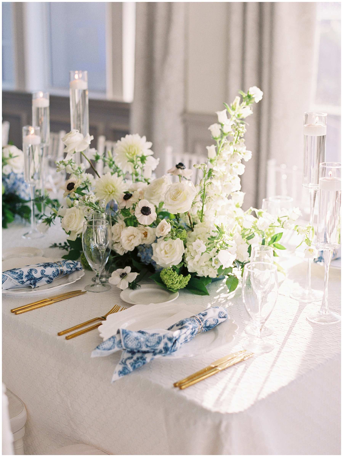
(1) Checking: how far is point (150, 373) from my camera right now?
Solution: It's about 1.47 m away.
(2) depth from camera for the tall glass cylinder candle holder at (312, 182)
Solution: The camera is 1.82 m from the tall glass cylinder candle holder at (312, 182).
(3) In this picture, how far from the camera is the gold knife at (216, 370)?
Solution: The depth is 1.47 m.
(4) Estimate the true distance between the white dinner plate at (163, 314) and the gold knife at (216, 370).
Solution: Close to 0.27 m.
